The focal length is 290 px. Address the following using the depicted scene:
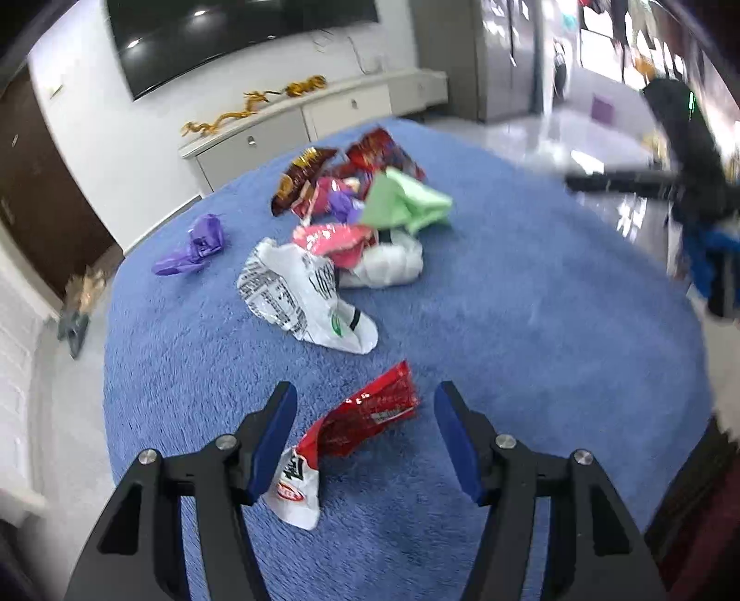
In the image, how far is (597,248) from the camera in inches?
8.14

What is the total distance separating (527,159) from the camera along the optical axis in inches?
49.03

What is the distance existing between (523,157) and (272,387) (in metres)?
1.71

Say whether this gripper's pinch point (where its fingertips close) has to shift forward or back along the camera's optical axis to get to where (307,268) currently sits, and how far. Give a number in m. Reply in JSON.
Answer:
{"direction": "forward", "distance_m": 0.046}

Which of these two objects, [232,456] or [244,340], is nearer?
[232,456]

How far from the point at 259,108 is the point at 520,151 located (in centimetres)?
150.4

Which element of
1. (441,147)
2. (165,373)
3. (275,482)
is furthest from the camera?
(441,147)

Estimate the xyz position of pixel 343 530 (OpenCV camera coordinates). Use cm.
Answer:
(-1.2, 11.9, 12.1)

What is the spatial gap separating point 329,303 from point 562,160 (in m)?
1.86

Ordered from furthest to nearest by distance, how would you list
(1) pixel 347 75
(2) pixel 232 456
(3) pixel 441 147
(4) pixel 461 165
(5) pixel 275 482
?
1. (1) pixel 347 75
2. (3) pixel 441 147
3. (4) pixel 461 165
4. (5) pixel 275 482
5. (2) pixel 232 456

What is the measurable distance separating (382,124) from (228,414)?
508mm

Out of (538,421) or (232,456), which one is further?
(538,421)

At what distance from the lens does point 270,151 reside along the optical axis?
47.87 inches

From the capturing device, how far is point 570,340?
0.538ft

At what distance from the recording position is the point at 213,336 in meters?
0.21

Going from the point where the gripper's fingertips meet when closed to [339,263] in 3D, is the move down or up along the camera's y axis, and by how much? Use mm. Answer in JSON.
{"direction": "up", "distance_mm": 71}

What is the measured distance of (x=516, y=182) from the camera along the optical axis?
11.10 inches

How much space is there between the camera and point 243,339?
208 millimetres

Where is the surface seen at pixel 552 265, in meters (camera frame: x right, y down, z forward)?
(0.160, -0.040, 0.204)

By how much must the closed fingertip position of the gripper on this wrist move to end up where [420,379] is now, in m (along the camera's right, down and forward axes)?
(0.033, 0.007, 0.039)

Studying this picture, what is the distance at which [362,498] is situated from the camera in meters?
0.13

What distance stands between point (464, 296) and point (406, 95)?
1883mm

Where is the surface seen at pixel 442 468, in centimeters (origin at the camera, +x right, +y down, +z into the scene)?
(4.2, 8.6, 13.6)

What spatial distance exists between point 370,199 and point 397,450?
0.16 m

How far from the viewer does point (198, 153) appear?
976mm

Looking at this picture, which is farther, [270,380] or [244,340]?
[244,340]

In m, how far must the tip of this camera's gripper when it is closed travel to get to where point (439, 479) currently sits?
0.07
